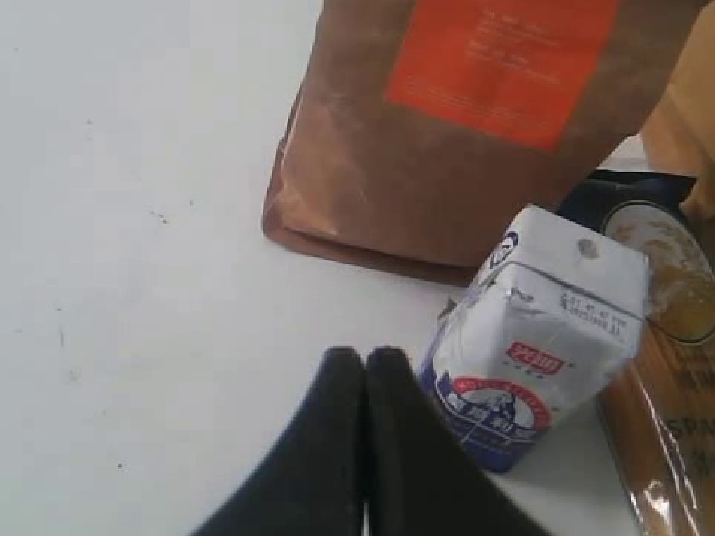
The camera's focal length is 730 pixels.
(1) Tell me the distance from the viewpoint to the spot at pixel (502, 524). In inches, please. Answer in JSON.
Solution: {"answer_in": 2.9}
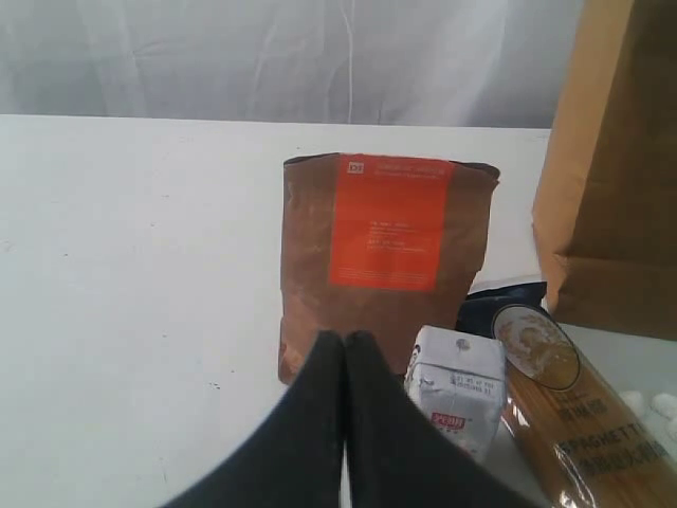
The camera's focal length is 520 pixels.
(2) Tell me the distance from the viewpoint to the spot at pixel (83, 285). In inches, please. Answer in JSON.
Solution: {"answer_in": 17.4}
